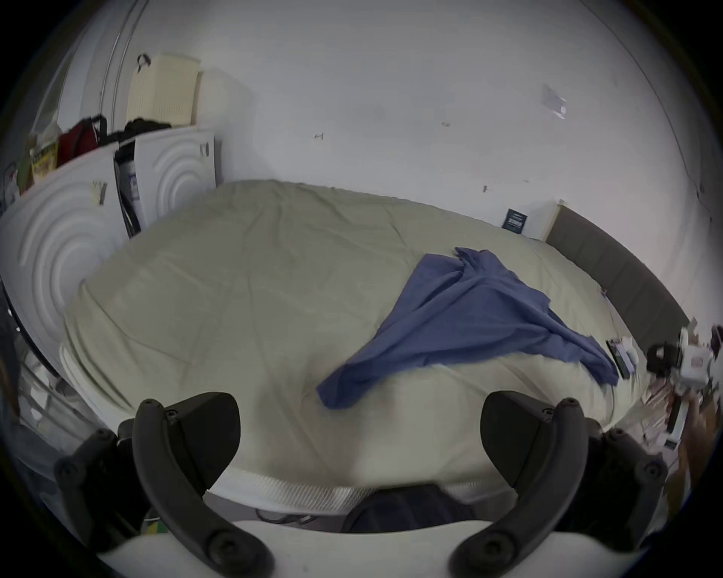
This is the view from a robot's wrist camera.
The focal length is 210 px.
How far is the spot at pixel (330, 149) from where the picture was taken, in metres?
0.979
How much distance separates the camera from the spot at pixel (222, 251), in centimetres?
41.9
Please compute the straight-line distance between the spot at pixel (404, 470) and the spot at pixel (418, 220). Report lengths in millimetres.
780
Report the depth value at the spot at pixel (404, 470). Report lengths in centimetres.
17.8
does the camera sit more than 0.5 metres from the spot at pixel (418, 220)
yes
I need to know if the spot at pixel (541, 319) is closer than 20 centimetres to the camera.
no
